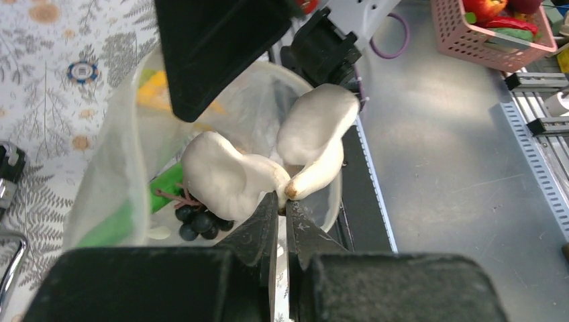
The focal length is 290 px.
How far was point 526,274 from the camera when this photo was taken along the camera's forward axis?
459mm

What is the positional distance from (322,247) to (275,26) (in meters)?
0.11

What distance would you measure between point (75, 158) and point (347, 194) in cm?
37.9

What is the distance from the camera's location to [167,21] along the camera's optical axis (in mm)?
128

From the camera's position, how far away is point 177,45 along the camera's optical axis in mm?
136

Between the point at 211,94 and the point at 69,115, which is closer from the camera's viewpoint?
the point at 211,94

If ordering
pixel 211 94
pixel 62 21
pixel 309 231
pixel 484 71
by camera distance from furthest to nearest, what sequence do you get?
1. pixel 484 71
2. pixel 62 21
3. pixel 211 94
4. pixel 309 231

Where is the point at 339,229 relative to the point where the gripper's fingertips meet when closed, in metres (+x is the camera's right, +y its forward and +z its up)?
(0.080, 0.270, -0.077)

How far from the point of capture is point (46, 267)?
326mm

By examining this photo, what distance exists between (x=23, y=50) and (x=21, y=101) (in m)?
0.09

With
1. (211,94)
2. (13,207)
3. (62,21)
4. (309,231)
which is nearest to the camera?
(309,231)

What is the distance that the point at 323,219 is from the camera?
207mm

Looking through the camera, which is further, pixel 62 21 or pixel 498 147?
pixel 498 147

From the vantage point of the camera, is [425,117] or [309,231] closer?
[309,231]

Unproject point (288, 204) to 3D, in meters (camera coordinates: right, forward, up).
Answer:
(0.001, 0.128, -0.018)

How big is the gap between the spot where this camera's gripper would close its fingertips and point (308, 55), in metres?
0.27

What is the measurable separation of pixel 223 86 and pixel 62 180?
33.1cm

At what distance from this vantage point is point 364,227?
0.43 meters

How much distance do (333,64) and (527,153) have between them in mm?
473

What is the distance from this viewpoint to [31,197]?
0.35 m

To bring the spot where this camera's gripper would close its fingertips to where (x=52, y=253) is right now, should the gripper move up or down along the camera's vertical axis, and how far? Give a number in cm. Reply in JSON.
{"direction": "down", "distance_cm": 8.6}

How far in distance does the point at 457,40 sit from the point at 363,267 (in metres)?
0.68

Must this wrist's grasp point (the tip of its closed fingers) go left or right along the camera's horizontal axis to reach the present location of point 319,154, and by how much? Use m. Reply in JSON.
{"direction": "right", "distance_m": 0.019}

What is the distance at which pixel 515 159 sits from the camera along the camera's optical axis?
54.4cm

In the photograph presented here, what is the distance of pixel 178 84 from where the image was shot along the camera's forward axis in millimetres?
147

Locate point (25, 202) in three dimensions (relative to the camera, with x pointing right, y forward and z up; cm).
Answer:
(-31.5, 34.5, -4.7)

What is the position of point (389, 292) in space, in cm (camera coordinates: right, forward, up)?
(1.1, 3.1, -1.4)
